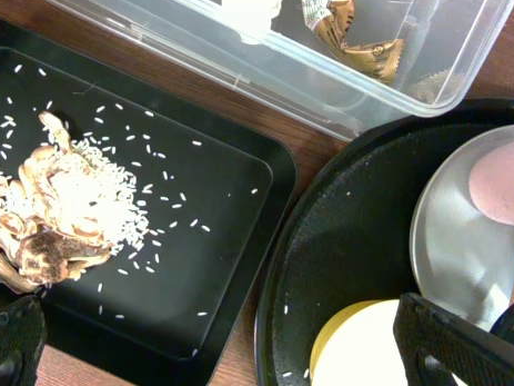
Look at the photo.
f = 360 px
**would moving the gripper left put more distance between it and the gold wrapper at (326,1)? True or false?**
true

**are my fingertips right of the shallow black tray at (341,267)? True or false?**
false

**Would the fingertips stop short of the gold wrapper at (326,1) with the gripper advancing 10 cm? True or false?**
true

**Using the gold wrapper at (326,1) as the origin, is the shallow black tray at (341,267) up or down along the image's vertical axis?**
down

